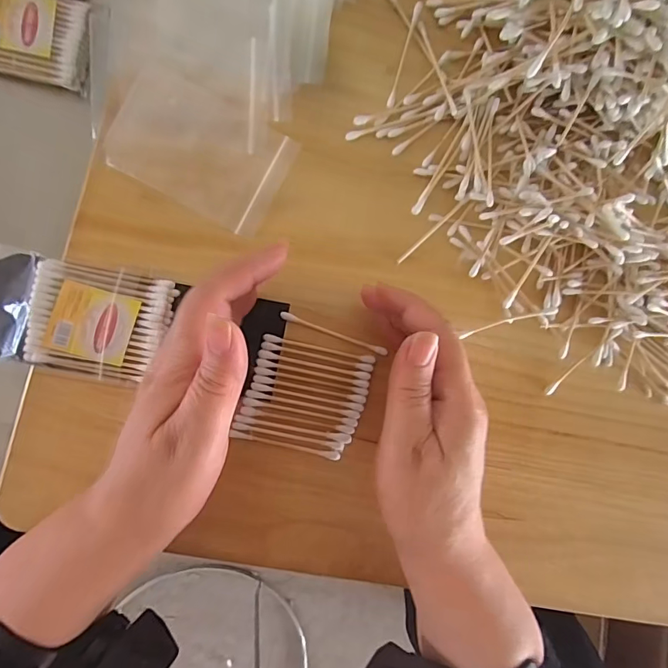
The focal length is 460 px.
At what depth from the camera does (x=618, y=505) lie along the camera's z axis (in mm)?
328

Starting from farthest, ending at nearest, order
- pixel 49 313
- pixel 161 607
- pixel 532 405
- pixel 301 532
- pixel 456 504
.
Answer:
pixel 161 607, pixel 532 405, pixel 301 532, pixel 49 313, pixel 456 504

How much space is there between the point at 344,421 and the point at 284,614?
2.144 ft

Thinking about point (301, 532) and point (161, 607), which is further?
point (161, 607)

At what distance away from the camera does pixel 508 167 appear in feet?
1.01

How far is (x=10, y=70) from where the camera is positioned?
0.30 meters

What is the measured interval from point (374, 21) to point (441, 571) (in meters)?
0.33

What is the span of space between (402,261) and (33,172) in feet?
0.94

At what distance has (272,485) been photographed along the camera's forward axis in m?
0.28

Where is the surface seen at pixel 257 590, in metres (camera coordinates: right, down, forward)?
(-0.127, 0.424, 0.760)

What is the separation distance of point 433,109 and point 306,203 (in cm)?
10.6

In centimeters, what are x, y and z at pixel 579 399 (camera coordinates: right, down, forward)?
(17.0, 4.5, 31.8)

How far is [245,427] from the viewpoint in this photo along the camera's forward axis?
0.913ft

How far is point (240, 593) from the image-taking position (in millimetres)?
764

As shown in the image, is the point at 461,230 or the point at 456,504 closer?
the point at 456,504

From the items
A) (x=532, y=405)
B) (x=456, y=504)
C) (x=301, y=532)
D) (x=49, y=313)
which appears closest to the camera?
(x=456, y=504)

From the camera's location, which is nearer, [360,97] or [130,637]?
[130,637]

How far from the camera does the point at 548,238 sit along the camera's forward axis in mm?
300

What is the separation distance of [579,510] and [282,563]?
0.21 meters

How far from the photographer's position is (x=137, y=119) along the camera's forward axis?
0.28m

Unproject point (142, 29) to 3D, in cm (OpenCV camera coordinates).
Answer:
(-11.5, -18.3, 27.6)

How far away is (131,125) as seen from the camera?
0.899 ft

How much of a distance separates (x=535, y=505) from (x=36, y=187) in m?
0.43
